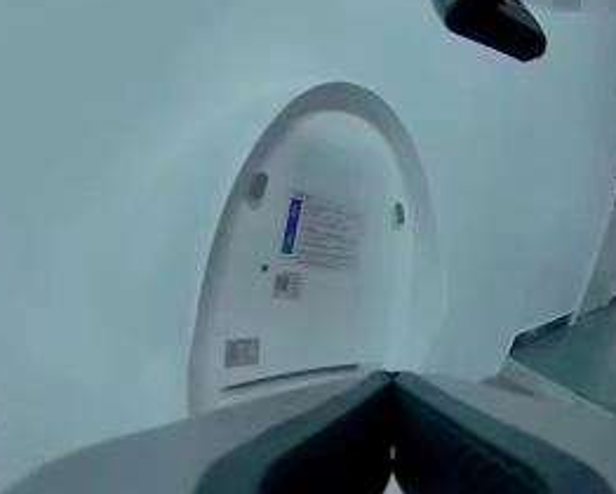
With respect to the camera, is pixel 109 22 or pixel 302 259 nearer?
pixel 109 22

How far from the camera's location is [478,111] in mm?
749

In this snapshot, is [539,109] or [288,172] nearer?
[288,172]

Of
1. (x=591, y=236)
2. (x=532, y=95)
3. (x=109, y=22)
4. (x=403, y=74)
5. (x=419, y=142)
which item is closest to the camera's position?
(x=109, y=22)

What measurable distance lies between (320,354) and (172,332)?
226mm

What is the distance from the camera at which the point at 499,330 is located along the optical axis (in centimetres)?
120.1

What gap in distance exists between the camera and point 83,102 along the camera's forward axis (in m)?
0.387

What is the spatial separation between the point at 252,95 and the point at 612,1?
68.60 inches

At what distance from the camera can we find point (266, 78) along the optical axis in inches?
19.18

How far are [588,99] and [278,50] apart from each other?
1362 mm

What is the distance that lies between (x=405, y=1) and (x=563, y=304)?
5.760 ft

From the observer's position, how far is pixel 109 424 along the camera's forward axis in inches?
20.51

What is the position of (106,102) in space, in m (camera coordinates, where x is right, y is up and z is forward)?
(-0.252, 0.167, 0.399)

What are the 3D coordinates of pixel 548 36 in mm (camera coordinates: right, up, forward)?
(727, 646, 814)

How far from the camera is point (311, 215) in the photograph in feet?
1.708

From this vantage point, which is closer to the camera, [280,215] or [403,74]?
[280,215]

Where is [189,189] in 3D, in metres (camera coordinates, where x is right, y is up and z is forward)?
(-0.164, 0.076, 0.485)

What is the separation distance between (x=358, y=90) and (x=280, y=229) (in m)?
0.238

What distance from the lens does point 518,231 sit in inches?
40.93

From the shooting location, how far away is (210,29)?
0.425m

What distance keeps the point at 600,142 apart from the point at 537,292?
0.815 metres

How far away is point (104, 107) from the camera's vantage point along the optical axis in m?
0.400

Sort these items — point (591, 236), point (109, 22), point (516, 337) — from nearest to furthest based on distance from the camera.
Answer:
point (109, 22) → point (516, 337) → point (591, 236)
